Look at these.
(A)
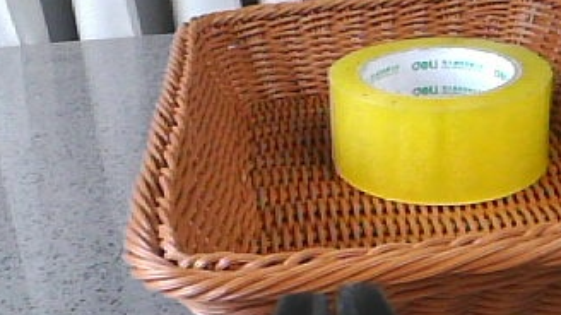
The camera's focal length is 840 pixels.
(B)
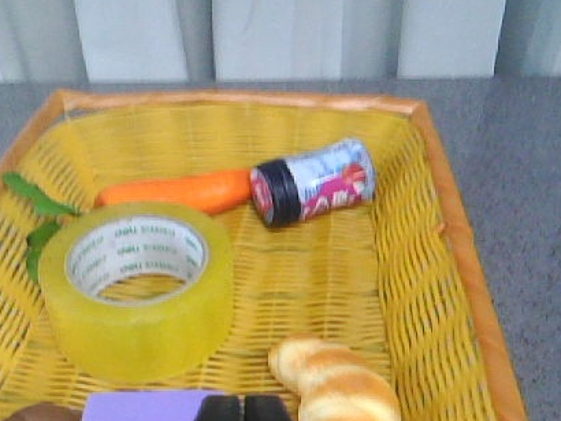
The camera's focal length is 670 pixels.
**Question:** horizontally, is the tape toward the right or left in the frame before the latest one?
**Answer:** Right.

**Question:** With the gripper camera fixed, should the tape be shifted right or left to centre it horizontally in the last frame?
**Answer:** Right.

